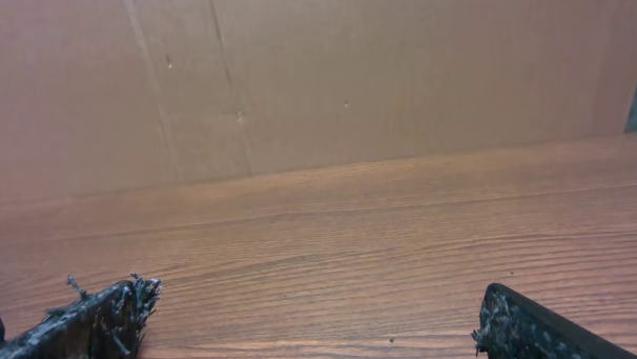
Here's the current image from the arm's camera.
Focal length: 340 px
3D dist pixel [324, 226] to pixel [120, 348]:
15.2 inches
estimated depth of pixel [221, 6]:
21.1 inches
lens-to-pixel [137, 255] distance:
18.4 inches
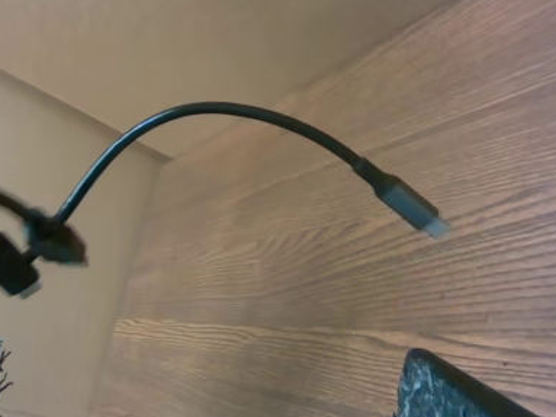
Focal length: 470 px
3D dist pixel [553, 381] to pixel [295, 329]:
10.5 inches
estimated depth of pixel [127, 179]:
42.7 inches
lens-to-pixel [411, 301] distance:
18.1 inches
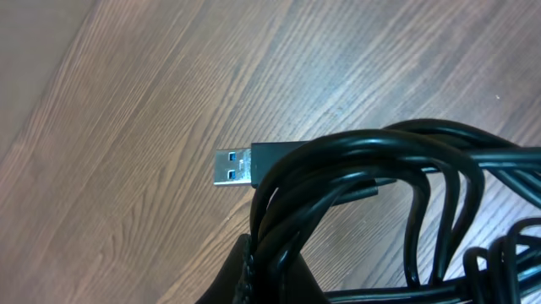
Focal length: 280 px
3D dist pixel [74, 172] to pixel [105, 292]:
7.9 inches
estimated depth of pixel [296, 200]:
3.1 inches
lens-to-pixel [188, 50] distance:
15.1 inches
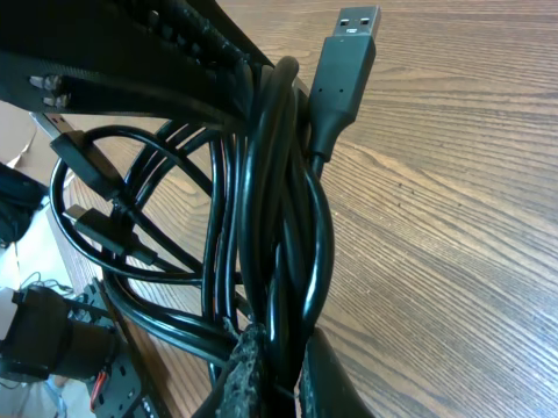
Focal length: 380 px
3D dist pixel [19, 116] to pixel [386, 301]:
34.1 inches
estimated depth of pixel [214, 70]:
4.1 inches
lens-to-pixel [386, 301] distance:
13.3 inches
